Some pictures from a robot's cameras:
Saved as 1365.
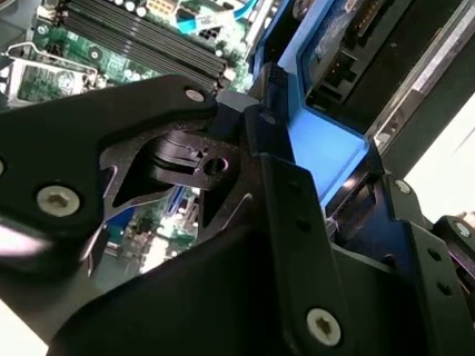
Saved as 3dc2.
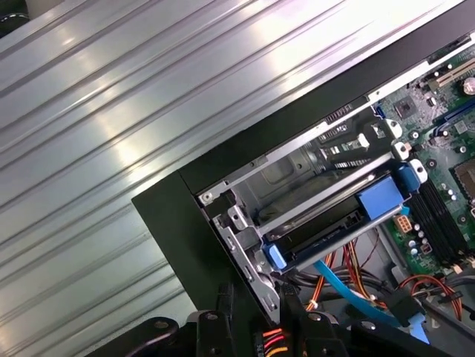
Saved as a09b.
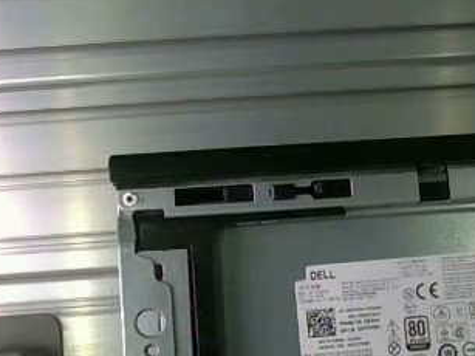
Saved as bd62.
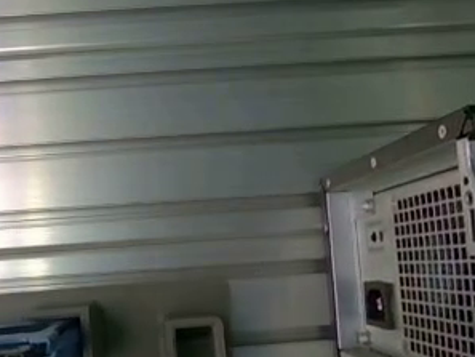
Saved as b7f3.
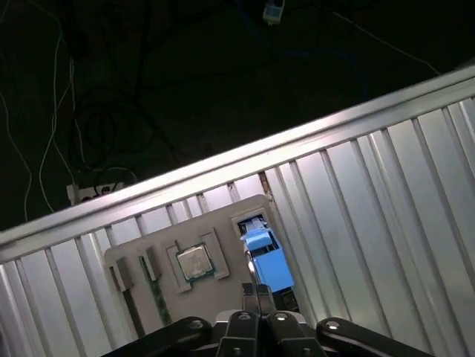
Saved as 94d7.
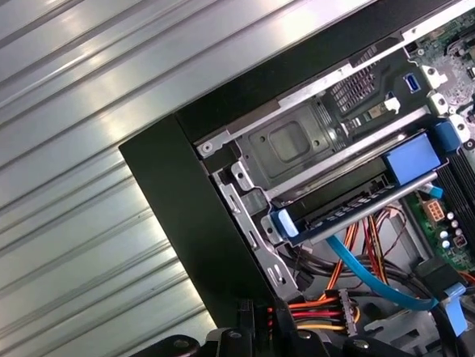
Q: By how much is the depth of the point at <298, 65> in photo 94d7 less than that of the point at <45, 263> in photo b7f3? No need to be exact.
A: 19 cm.
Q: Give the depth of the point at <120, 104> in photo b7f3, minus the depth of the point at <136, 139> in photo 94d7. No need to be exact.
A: 102 cm.
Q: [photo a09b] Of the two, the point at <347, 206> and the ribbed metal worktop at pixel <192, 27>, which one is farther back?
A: The ribbed metal worktop at pixel <192, 27>.
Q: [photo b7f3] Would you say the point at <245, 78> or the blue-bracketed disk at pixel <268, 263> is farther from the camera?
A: The point at <245, 78>.
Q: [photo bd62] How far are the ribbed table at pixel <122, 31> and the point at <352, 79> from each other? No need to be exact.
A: 14 cm.
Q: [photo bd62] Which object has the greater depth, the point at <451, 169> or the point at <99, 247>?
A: The point at <99, 247>.
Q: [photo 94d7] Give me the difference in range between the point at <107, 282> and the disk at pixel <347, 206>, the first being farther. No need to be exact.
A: 16 cm.
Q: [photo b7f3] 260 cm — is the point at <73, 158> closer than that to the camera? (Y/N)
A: Y.
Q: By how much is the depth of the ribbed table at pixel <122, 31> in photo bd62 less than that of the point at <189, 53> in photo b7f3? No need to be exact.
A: 80 cm.
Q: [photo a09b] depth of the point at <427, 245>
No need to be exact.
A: 22 cm.
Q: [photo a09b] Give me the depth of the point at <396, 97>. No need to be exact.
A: 40 cm.
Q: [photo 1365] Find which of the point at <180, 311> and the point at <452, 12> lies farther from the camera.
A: The point at <452, 12>.
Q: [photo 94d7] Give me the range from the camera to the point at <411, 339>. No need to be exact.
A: 27 cm.
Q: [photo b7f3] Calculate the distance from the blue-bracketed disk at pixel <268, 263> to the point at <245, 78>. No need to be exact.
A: 110 cm.
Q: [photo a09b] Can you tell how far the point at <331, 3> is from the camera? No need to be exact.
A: 41 cm.
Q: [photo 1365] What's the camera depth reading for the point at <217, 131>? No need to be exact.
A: 11 cm.
